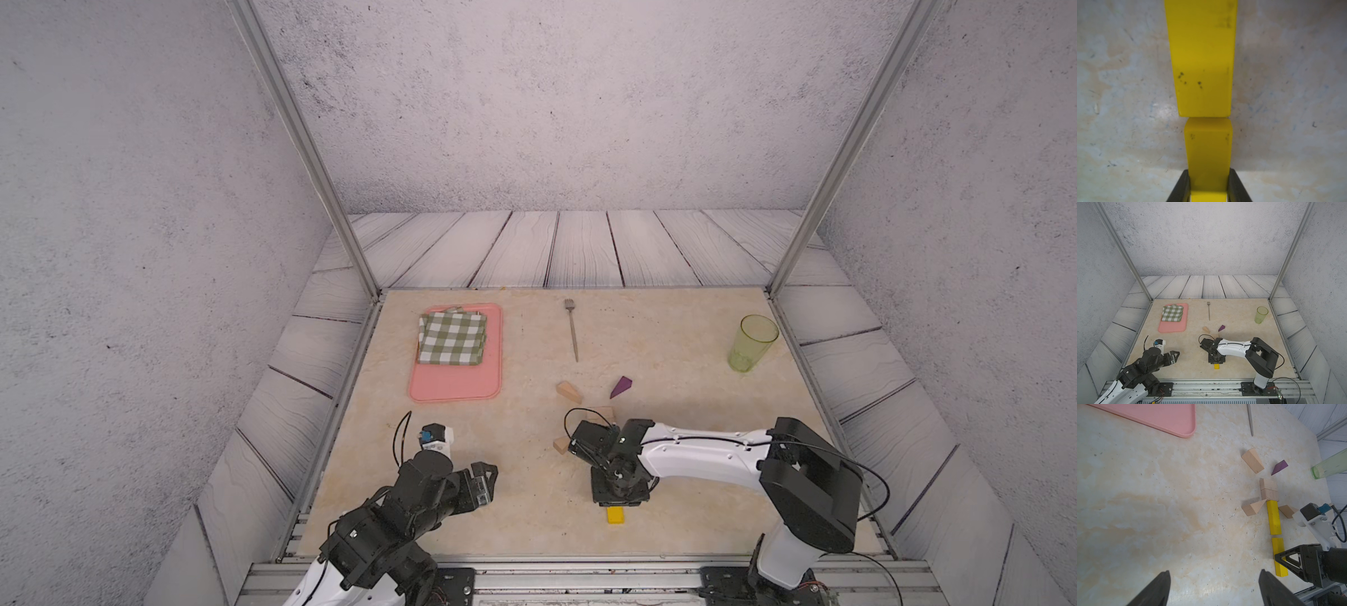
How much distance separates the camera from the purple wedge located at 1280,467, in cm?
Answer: 36.0
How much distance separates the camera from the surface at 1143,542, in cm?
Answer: 16.6
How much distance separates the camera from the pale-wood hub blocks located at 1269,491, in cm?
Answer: 32.2
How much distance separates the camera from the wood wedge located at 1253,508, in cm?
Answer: 25.4
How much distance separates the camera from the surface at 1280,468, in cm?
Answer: 35.6
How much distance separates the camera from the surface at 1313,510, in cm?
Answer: 24.0
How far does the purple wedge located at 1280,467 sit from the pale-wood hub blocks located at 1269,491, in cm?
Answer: 9.7
